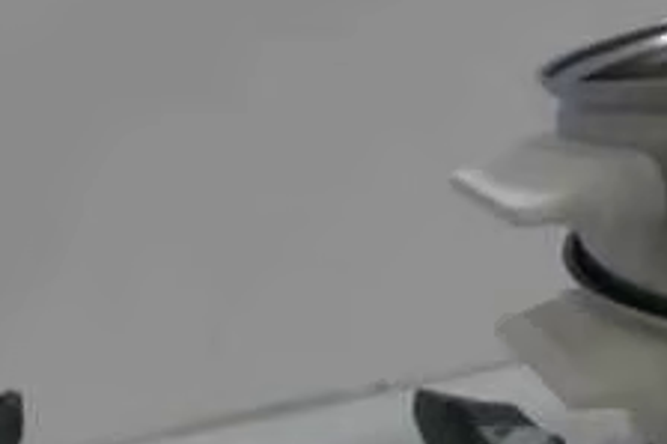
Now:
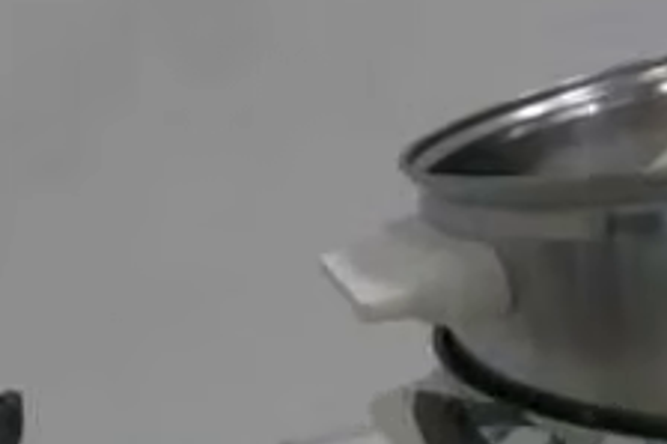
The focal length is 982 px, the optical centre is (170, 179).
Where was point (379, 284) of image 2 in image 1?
[522, 192]
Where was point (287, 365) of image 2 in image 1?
[388, 302]
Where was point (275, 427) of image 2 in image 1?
[373, 364]
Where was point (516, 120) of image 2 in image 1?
[658, 46]
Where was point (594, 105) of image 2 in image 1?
out of view
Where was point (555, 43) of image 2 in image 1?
out of view
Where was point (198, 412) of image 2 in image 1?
[296, 346]
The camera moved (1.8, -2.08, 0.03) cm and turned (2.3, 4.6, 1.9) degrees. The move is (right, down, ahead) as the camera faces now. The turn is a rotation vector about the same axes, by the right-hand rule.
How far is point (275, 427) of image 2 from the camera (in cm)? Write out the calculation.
Match in image 1: (373, 364)
Lens distortion: small
With the camera's turn undone = (373, 364) rotated by (-2.3, -4.6, -1.9) degrees = (300, 397)
Shift in y = 397 - 427 = -30 px
Pixels from centre = 397 - 179 = 218 px
Depth = (focal length * move down - pixels from centre * move ahead) / shift = (982 * (-2.08) - 218 * 0.03) / (-30) = (-2042.56 - 6.54) / (-30) = -2049.1 / (-30) = 68.3 cm
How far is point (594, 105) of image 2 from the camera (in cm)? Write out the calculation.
Match in image 1: out of view, so can't triangulate
Depth by eye ~ 45.4 cm
